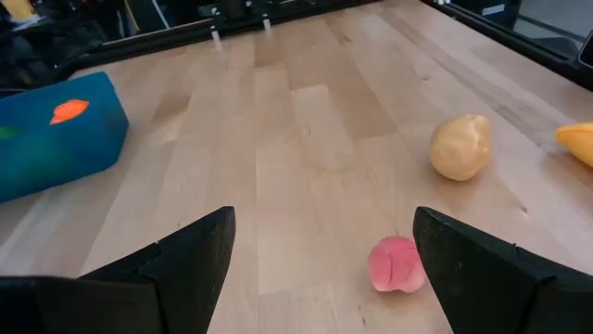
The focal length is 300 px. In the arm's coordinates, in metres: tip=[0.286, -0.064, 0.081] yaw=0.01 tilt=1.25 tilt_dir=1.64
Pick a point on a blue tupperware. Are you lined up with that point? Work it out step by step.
Blue tupperware: at (54, 153)
Where the gripper would land if lowered straight down: (344, 330)
Gap right in the picture ≈ -0.267 m
Gap up in the picture ≈ 0.167 m
Picture right, in the arm's axes = (cos(yaw), sin(yaw)) = (cos(0.01), sin(0.01)) = (1.000, 0.010)
Picture up, in the arm's axes = (-sin(yaw), cos(yaw)) = (-0.010, 1.000)
Move = gap right · picture right + gap up · picture up = -0.267 · (1.000, 0.010) + 0.167 · (-0.010, 1.000) = (-0.269, 0.164) m
New position = tip + move = (0.286, -0.064) + (-0.269, 0.164) = (0.017, 0.100) m
Length of the move = √((-0.269)² + 0.164²) = 0.315 m
Lined up (within 0.02 m)? 0.315 ≥ 0.02, so no
